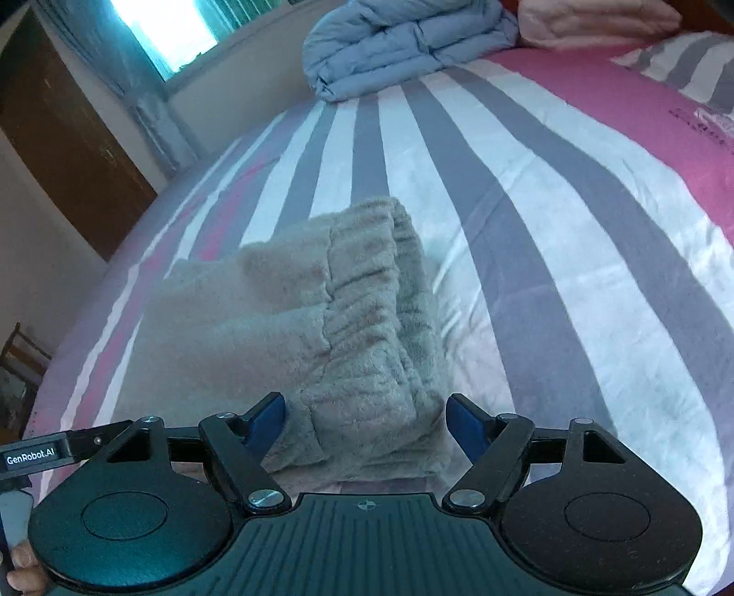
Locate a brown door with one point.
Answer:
[69,151]

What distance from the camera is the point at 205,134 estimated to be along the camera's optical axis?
57.84 inches

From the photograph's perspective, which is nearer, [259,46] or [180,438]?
[180,438]

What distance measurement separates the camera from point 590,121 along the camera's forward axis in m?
0.303

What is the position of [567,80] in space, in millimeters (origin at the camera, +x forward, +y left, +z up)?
(383, -321, 394)

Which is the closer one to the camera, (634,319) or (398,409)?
(398,409)

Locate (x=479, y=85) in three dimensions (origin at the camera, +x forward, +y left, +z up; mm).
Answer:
(473, -192, 417)

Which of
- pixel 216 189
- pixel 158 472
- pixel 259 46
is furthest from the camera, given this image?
pixel 259 46

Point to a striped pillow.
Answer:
(688, 68)

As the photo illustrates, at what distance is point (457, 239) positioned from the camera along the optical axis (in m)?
0.283

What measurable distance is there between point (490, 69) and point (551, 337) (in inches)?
23.90

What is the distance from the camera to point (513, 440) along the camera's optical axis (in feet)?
0.258

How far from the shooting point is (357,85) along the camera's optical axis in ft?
2.170

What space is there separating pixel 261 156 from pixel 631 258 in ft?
2.512

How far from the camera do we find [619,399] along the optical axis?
0.509 feet

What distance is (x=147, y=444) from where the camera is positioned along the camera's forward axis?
0.075 metres

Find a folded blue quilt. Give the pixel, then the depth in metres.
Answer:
[404, 46], 0.593 metres

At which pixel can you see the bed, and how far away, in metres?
[573, 239], 0.229 metres

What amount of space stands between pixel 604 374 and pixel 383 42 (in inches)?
31.61

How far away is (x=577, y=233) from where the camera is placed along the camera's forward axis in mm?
230

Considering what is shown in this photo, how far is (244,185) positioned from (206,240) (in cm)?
15.6
